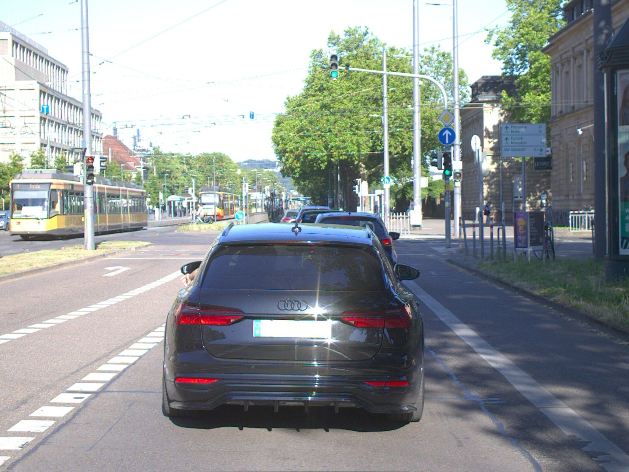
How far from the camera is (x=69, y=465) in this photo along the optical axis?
322 inches

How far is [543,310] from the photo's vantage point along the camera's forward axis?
20670 millimetres

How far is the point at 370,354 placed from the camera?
8.75m

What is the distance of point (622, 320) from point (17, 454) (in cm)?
1077

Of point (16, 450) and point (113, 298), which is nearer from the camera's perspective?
point (16, 450)

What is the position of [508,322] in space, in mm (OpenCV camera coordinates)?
(2677, 1186, 18573)

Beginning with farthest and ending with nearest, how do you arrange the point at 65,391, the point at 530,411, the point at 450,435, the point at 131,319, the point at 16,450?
the point at 131,319 > the point at 65,391 > the point at 530,411 > the point at 450,435 > the point at 16,450

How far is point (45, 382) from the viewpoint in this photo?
11838mm

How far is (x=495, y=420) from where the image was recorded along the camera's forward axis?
10137 mm

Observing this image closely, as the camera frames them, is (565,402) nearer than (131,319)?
Yes

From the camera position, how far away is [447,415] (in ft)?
34.0

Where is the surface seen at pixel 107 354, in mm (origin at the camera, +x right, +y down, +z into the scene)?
(-2185, 1236, 14205)

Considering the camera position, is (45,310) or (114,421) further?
(45,310)

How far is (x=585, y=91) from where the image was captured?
69.9m

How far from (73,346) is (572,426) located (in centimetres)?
678

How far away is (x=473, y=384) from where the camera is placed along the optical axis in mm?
12235

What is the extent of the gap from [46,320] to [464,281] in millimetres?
12135

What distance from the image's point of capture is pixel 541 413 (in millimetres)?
10510

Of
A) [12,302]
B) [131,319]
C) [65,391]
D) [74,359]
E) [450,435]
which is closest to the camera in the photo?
[450,435]

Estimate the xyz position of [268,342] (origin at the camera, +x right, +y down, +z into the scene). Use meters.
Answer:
(-0.30, 0.69, 8.81)

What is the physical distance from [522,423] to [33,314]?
408 inches

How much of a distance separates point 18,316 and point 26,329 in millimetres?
1932

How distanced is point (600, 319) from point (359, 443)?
392 inches
